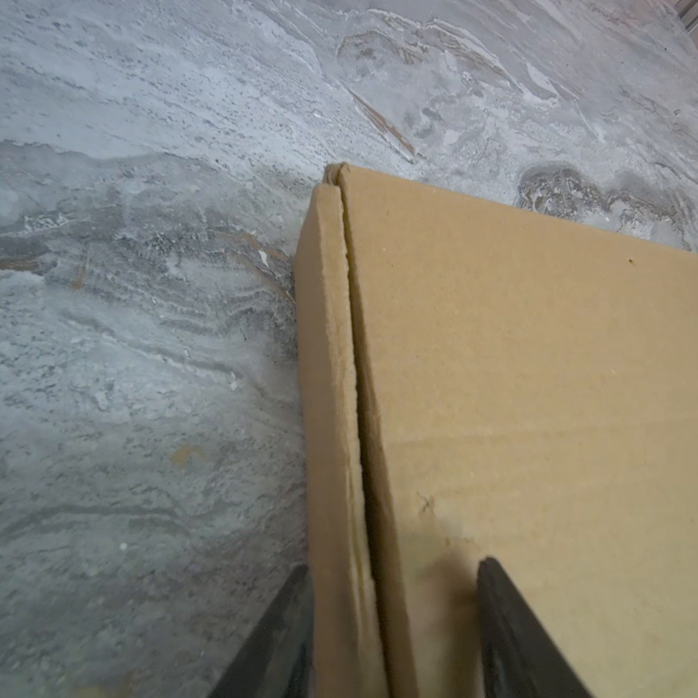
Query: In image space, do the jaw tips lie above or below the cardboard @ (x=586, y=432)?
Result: below
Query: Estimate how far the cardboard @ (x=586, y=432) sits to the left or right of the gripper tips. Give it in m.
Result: 0.069 m to the right
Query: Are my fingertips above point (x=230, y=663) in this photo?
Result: yes
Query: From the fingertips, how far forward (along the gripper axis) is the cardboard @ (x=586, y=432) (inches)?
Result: 2.0 in
